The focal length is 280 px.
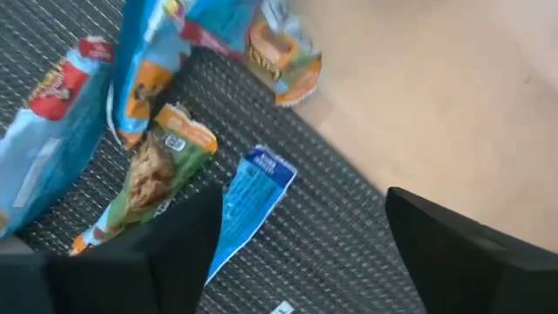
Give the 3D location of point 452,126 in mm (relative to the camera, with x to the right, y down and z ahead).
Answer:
(105, -18, 170)

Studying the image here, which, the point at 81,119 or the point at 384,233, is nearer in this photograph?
the point at 81,119

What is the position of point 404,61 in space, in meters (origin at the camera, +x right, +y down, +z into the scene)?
(0.074, -0.055, 0.165)

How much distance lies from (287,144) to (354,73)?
58 millimetres

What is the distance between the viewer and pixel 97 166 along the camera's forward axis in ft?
0.560

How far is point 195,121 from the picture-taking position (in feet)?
0.533

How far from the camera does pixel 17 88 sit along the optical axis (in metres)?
0.166

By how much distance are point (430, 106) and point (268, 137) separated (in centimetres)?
9.9

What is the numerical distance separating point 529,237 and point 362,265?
108mm

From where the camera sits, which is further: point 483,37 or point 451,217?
point 483,37

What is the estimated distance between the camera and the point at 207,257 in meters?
0.086

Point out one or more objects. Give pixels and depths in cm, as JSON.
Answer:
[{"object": "blue-wrapped bar", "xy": [246, 202], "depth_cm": 15.5}]

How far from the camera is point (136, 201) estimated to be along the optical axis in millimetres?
151

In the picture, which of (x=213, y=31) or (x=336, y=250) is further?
(x=336, y=250)

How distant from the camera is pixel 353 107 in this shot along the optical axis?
169 mm

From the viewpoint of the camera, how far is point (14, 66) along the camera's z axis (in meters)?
0.165

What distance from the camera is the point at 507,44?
0.536 feet

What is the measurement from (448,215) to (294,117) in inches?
4.26
